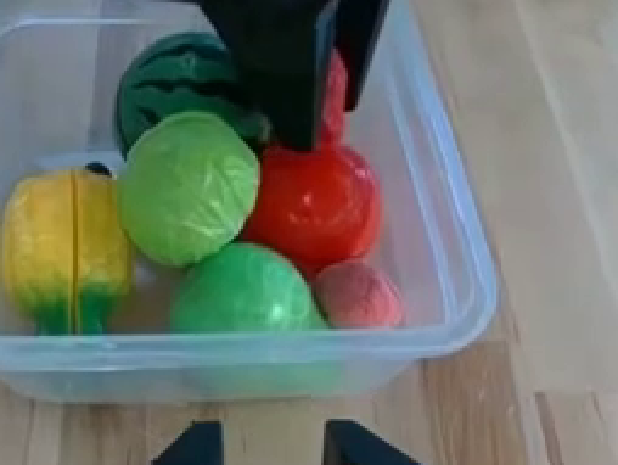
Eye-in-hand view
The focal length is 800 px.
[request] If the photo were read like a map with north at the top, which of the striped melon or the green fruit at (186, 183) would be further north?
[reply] the striped melon
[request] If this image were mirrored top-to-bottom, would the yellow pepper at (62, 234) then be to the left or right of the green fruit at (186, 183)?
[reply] left
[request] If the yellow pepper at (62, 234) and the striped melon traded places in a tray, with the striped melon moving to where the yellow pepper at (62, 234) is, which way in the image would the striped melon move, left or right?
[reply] left
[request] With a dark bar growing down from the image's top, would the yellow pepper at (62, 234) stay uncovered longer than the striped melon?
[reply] yes
